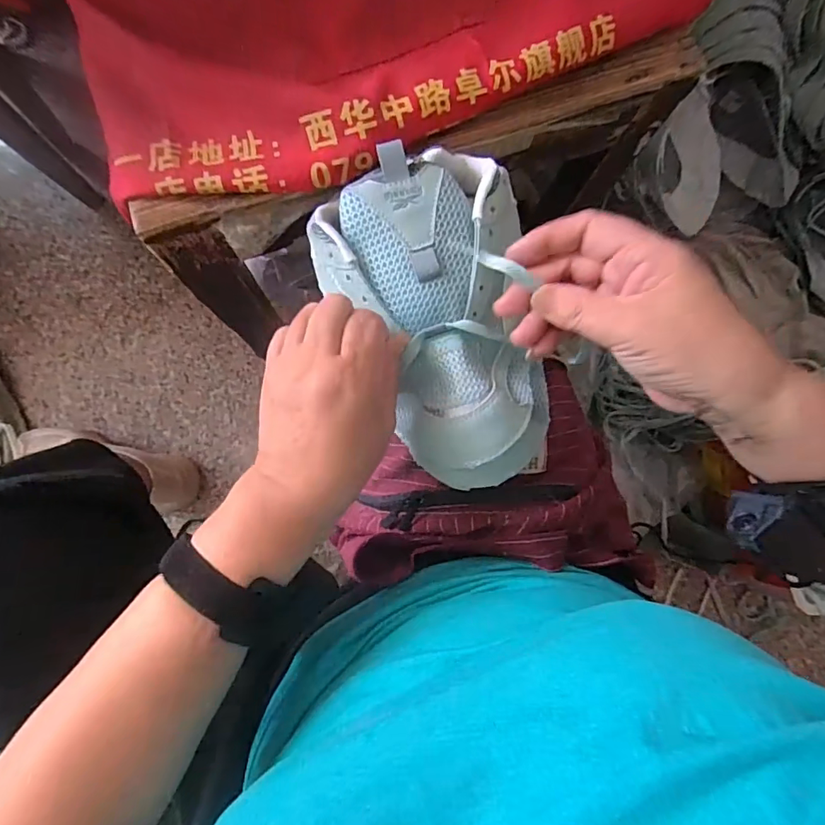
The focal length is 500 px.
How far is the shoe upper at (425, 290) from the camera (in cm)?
32.2
